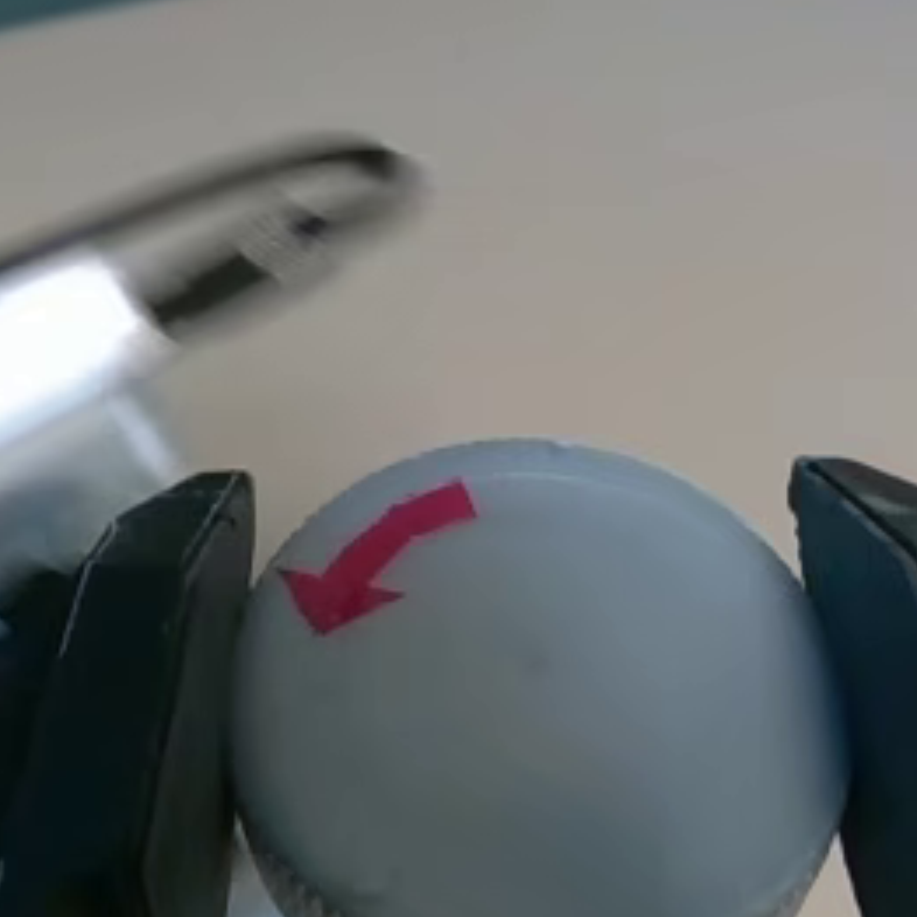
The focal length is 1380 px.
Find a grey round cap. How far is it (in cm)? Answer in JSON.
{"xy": [544, 768], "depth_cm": 10.2}
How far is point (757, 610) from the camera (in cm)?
11.2
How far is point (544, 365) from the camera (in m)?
0.52
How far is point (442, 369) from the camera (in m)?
0.52
